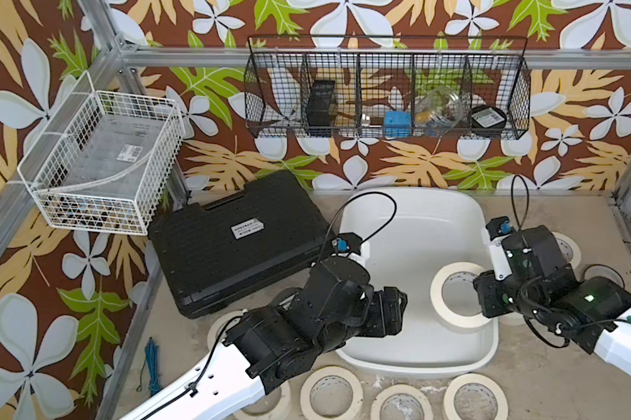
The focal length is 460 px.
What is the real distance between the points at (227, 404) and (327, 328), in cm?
13.2
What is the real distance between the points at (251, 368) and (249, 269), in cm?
54.6
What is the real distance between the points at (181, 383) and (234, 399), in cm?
5.5
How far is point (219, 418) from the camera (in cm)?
45.9
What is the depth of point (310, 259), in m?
1.04
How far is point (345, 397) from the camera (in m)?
0.88
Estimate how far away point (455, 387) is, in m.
0.87
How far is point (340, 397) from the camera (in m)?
0.89
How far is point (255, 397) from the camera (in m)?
0.48
